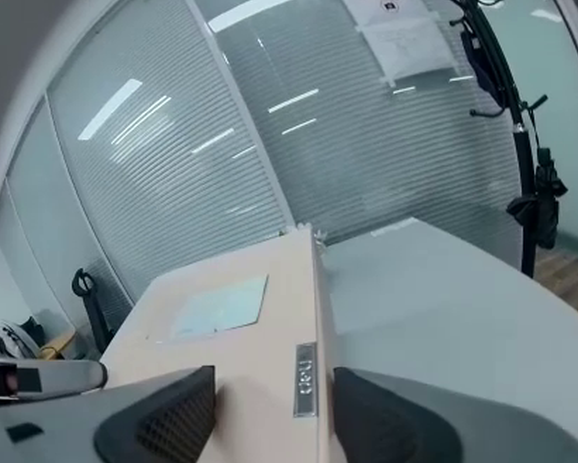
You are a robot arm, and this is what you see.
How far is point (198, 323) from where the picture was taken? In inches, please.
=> 4.8 in.
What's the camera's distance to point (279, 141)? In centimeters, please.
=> 76.6 cm.
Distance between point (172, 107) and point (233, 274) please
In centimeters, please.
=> 93.1 cm.
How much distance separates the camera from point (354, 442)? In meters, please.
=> 0.057 m.
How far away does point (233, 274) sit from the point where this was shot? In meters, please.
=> 0.149 m.
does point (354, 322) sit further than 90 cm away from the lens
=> No.
